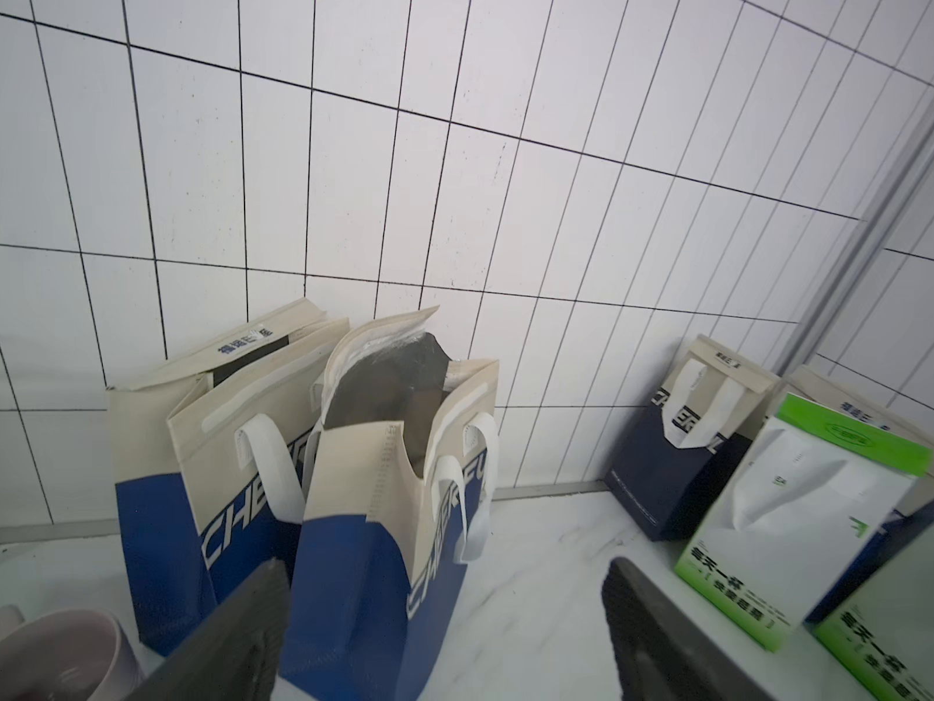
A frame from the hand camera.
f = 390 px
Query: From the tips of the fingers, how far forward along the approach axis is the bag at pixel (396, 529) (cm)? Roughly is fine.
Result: 12 cm
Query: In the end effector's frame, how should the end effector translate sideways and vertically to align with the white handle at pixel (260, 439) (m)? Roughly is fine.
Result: 0.12 m to the left / 0.09 m down
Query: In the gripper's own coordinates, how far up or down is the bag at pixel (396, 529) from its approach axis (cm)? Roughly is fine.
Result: 12 cm down
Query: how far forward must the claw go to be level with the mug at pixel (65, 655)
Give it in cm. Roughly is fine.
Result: 10 cm
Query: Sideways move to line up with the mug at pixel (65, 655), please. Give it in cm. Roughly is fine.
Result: 27 cm to the left
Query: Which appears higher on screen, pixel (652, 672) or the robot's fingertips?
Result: the robot's fingertips
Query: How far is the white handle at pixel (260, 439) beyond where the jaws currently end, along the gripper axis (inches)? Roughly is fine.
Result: 6 in
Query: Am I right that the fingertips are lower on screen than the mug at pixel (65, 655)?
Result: no
